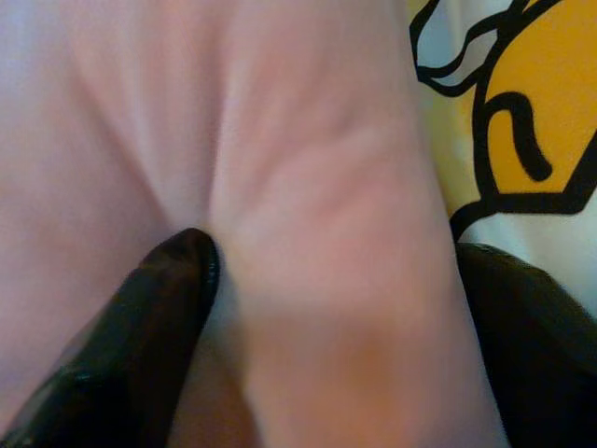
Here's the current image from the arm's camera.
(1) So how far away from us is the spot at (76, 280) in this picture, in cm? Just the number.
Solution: 9
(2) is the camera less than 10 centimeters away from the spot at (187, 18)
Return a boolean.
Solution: true
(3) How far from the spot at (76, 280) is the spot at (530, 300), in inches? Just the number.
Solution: 4
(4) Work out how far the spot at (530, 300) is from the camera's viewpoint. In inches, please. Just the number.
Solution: 3
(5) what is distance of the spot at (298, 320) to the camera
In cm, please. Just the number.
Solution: 8
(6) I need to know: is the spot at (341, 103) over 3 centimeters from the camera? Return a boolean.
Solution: true
